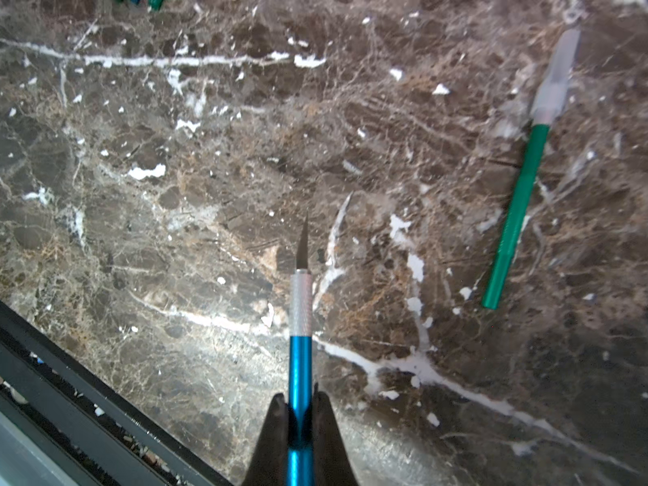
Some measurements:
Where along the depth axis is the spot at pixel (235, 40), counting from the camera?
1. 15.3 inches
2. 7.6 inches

2

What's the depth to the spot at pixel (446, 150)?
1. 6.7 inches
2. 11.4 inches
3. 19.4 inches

1

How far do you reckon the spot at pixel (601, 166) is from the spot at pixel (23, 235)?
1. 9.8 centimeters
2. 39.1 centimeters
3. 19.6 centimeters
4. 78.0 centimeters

2

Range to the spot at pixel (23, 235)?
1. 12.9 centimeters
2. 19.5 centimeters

2

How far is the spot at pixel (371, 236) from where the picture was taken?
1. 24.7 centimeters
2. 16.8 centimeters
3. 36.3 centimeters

2

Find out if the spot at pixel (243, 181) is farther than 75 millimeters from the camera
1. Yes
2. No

1

